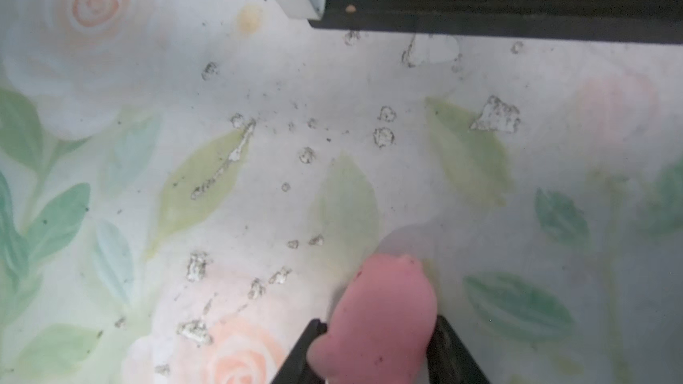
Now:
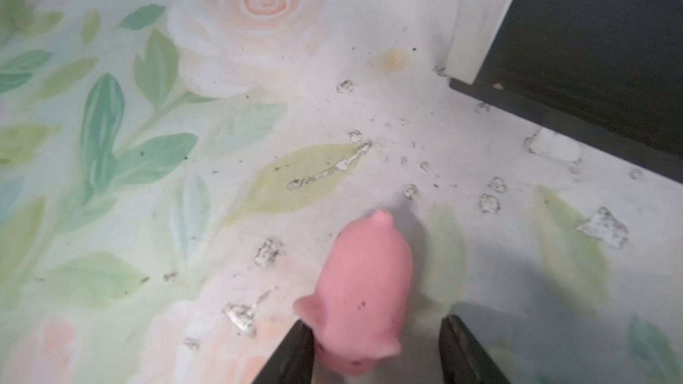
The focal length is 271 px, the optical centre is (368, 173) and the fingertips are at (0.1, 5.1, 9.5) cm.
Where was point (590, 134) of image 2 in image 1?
[462, 23]
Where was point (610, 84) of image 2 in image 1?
out of view
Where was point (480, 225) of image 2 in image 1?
[380, 162]
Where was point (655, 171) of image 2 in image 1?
[534, 36]
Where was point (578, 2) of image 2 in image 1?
out of view
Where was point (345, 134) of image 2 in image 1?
[227, 122]
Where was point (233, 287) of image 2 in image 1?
[178, 309]
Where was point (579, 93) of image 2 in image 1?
out of view
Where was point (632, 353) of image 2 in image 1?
[542, 225]
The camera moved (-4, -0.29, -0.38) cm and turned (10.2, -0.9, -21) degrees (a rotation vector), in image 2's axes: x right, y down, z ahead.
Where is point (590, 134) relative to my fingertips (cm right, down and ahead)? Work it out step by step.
In image 1: (462, 23)
Lens distortion: small
Without the rotation = (462, 23) rotated by (-10.2, 0.9, 21) degrees = (497, 120)
Parallax in x = 497 - 590 = -93 px
Pixels from centre = 497 - 368 = 129 px
Depth = (focal length * move right - pixels from centre * move ahead) / parallax = (271 * (-4) - 129 * (-0.38)) / (-93) = (-1084 - (-49.02)) / (-93) = -1034.98 / (-93) = 11.1 cm
Right of the camera = (x - centre x) * depth / focal length = (590 - 368) * 11.1 / 271 = 9.1 cm
Down from the camera = (y - centre y) * depth / focal length = (134 - 173) * 11.1 / 271 = -1.6 cm
From the fingertips = (right, down, depth) - fingertips = (9.1, -1.6, 11.1) - (0.1, 5.1, 9.5) = (9.0, -6.7, 1.6) cm
Between the fingers? no
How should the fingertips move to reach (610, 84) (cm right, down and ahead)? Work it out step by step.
In image 1: out of view, so can't triangulate
Depth ≈ 10.7 cm
Right of the camera ≈ 9.6 cm
Down from the camera ≈ -3.3 cm
From the fingertips = (right, down, depth) - fingertips = (9.6, -3.3, 10.7) - (0.1, 5.1, 9.5) = (9.5, -8.4, 1.2) cm
Between the fingers? no
